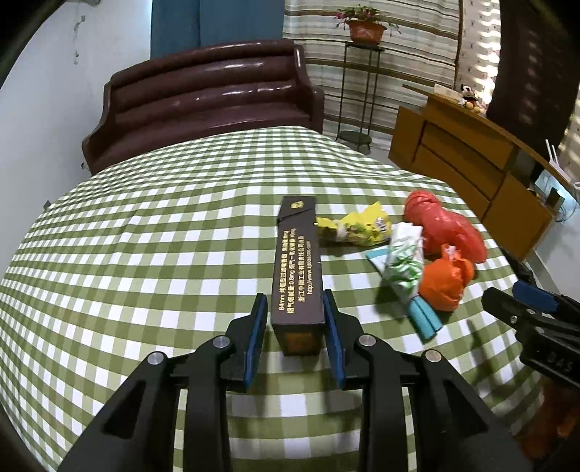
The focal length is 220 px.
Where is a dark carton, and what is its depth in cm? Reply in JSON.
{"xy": [297, 269], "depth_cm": 10.7}
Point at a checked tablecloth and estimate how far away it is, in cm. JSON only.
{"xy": [145, 261], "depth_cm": 17.2}
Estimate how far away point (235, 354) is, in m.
0.07
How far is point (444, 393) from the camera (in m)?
0.04
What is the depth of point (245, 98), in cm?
151.1
